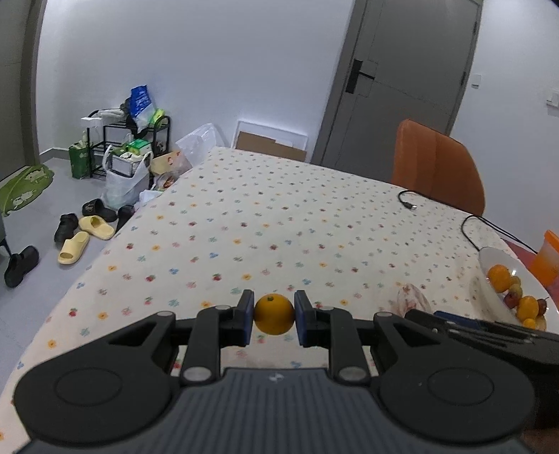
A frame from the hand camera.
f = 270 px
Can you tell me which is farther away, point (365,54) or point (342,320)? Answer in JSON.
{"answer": "point (365,54)"}
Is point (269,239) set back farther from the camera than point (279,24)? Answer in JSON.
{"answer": false}
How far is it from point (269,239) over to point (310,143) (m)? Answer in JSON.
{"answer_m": 1.49}
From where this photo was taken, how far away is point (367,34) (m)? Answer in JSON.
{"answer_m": 1.23}
